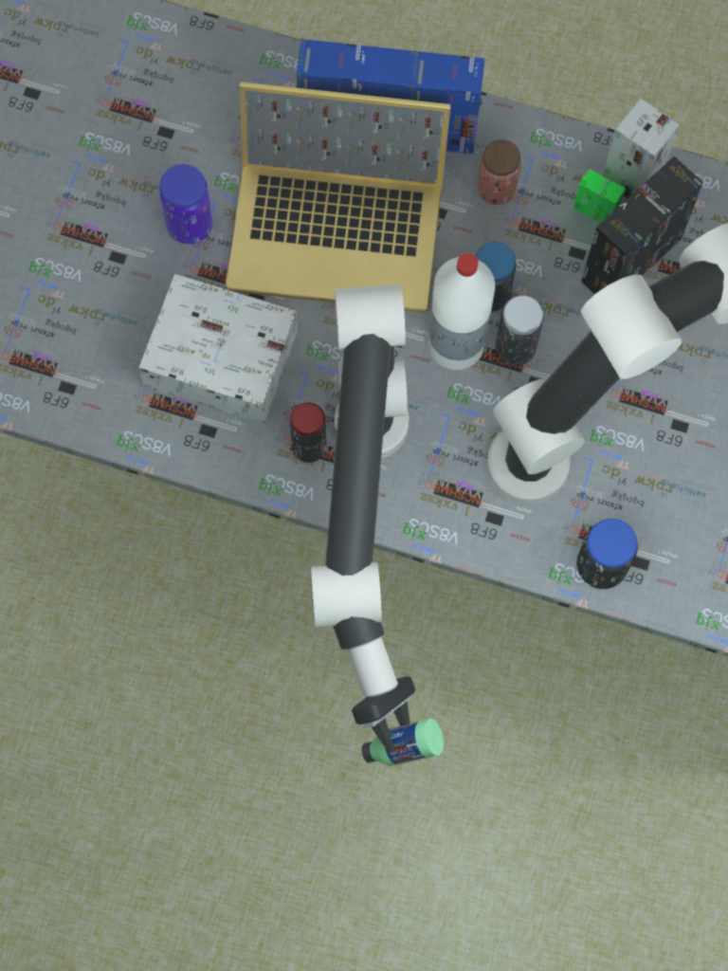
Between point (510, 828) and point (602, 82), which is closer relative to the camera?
point (510, 828)

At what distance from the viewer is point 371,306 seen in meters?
2.80

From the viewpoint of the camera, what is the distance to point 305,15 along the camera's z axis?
416.6cm

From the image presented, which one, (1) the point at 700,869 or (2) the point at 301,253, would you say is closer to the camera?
(2) the point at 301,253

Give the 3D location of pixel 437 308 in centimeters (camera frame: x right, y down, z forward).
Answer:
(10.7, -25.8, 292.7)

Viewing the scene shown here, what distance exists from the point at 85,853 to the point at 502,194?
143.1cm

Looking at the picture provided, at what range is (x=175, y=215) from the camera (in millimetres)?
3065

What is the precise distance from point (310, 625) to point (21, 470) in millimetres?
638

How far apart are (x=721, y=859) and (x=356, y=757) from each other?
2.270 ft

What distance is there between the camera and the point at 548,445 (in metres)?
2.83

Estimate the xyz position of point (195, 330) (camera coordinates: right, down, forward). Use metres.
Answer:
(-0.255, -0.235, 3.035)

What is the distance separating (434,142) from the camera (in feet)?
10.14

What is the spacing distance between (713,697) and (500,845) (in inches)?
19.24

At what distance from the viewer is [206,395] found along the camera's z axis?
303.9 cm

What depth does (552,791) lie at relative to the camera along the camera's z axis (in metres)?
3.69

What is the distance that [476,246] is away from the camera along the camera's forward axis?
3171 mm
